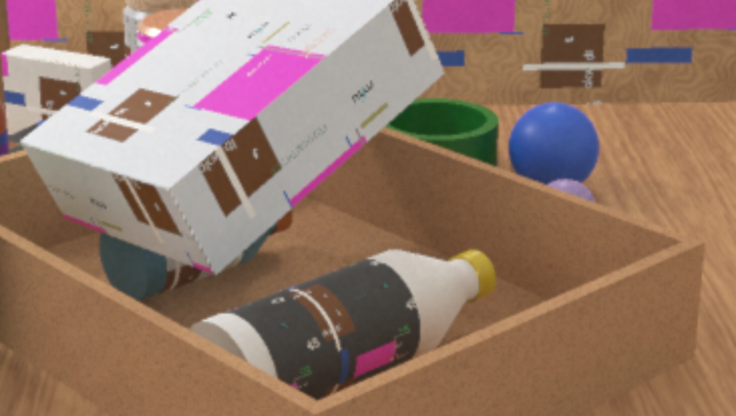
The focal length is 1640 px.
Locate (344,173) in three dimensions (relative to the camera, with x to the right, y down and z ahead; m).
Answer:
(-0.017, -0.024, 1.170)

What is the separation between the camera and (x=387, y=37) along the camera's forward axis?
3.233ft

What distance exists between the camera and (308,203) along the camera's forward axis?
1.198m

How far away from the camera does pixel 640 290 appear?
3.041 ft

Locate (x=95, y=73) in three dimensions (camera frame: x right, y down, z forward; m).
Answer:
(-0.215, -0.107, 1.284)

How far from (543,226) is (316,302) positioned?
7.84 inches

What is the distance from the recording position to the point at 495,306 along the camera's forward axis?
1042 mm

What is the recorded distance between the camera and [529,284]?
106.1 cm

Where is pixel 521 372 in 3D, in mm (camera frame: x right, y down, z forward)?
(81, 87, 872)

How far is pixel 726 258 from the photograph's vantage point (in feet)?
3.676

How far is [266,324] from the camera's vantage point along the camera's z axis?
2.876 feet

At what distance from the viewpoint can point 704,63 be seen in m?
1.663

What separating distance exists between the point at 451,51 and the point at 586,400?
77.0cm

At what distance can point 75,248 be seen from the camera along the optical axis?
3.679 ft

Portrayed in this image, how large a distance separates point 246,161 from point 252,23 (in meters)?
0.136
